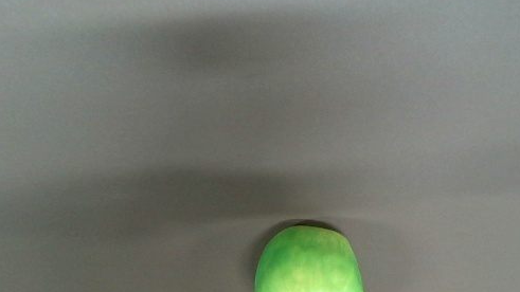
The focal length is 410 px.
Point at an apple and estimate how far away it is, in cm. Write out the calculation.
Position in the image: (308, 276)
Opposite edges: (255, 287), (362, 287)
Apparent size = 362 - 255 = 107 px
True size ≈ 7.2 cm
Distance from the camera = focal length · true size / apparent size = 410 · 7.2 / 107 = 27.6 cm
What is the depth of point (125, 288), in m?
0.34
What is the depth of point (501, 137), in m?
0.28
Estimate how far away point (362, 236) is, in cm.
31.3
